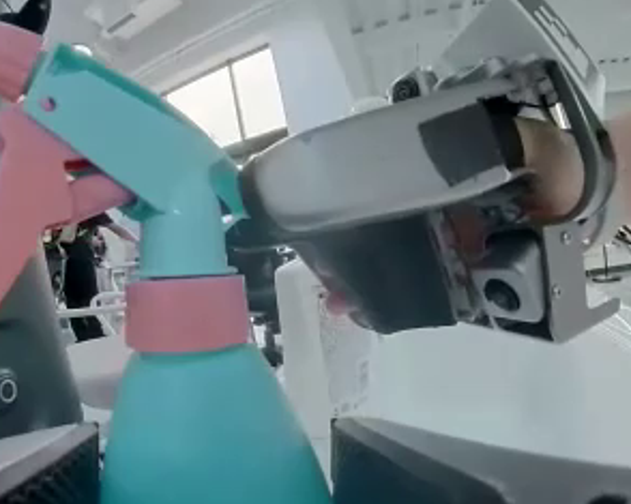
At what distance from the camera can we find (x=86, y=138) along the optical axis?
80mm

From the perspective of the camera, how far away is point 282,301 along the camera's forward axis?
0.24 meters

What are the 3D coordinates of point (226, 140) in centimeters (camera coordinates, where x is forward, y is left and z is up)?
(518.3, 142.1, 190.9)

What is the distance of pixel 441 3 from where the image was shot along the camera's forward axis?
2553mm

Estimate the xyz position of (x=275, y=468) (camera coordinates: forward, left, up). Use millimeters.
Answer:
(78, 8, -59)

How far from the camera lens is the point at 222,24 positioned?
4136 millimetres

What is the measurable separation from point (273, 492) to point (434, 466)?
42mm

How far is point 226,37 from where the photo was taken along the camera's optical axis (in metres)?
4.47

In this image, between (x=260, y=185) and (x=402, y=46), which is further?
(x=402, y=46)

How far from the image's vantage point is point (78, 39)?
3714 millimetres

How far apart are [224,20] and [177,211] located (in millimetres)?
5405

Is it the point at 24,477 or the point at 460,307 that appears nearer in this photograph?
the point at 24,477

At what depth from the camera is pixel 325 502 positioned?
0.298ft

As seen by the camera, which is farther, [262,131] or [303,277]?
[262,131]

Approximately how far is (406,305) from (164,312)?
0.360 feet

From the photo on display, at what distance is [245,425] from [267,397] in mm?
12

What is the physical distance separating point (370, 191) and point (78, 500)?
120 mm

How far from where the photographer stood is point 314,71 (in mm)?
4250

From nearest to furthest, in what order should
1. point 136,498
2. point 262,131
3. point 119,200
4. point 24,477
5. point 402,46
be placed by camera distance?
point 24,477
point 136,498
point 119,200
point 402,46
point 262,131

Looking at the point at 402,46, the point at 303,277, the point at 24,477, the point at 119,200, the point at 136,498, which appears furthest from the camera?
the point at 402,46

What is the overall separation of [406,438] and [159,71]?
623.8 cm

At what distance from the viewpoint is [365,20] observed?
2.65 m

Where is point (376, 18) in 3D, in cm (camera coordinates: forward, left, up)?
(266.0, -65.1, 205.6)
